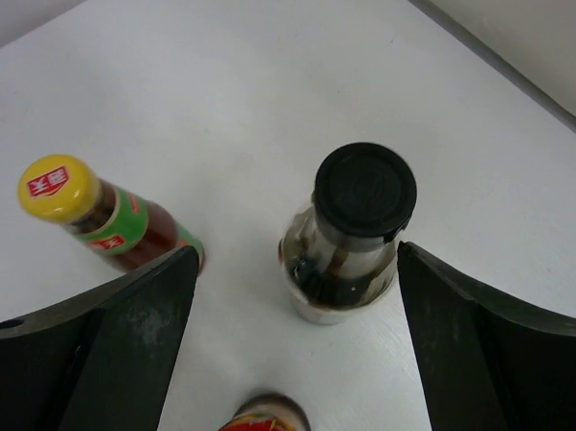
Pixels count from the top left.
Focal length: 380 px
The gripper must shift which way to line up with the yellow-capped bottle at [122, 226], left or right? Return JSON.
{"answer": "left"}
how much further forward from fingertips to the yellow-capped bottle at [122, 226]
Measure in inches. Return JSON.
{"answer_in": 1.8}
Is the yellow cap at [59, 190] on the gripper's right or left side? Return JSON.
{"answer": "left"}
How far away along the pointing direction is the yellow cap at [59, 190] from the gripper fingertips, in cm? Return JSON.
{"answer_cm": 3.5}
